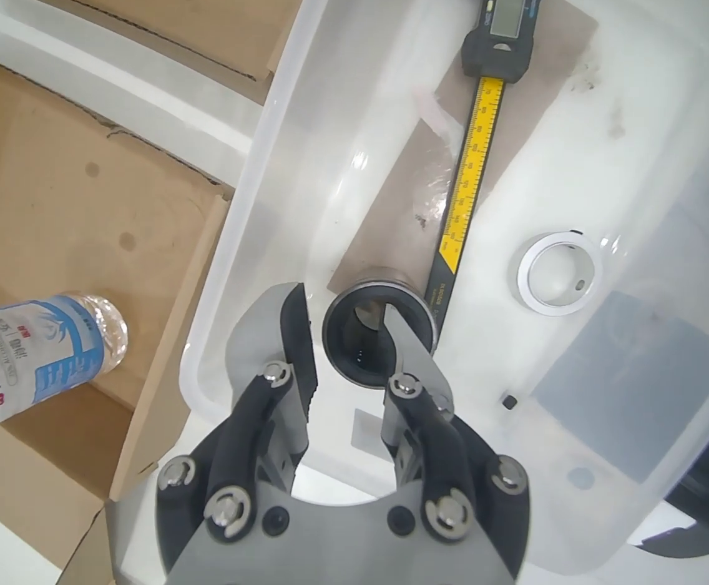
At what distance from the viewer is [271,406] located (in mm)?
83

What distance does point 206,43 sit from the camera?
0.610ft

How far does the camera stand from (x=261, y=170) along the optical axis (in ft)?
0.343

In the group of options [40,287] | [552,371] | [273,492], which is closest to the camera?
[273,492]

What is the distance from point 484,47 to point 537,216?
9.6 centimetres

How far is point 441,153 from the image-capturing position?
184mm

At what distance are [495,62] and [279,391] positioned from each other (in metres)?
0.192

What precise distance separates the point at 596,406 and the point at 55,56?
1.506 feet

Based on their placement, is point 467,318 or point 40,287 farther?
point 40,287

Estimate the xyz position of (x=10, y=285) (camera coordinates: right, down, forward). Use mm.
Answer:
(-296, -8, 224)

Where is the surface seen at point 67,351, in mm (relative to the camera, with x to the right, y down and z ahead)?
(-178, 36, 167)

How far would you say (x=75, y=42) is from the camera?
194mm

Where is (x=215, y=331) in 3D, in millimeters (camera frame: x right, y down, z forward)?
(-58, 16, 121)

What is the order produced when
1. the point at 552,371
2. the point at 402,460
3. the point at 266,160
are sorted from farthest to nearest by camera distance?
the point at 552,371 → the point at 266,160 → the point at 402,460

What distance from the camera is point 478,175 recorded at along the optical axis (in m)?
0.176

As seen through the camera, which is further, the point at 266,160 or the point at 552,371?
the point at 552,371

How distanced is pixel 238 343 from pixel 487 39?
195 mm

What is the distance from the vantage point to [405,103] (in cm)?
18.2

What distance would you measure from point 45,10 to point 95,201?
0.150 metres

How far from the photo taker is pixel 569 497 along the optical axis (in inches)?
8.17

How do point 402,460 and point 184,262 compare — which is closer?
point 402,460

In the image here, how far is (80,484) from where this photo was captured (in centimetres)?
17.0

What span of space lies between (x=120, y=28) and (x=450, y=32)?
0.711 feet
